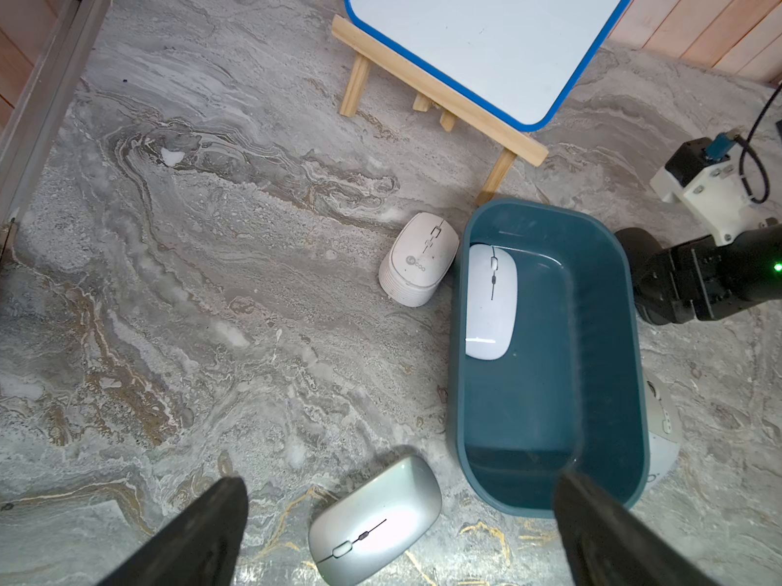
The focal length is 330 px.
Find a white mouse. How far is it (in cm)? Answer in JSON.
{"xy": [492, 267], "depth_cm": 31.2}
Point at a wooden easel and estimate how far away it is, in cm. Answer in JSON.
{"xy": [436, 94], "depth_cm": 29.0}
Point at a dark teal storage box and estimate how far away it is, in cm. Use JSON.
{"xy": [544, 408], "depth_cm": 31.8}
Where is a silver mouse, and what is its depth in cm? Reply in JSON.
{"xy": [368, 528], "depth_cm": 25.6}
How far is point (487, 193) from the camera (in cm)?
34.8
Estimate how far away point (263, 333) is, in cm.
29.2
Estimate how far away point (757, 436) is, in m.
0.358
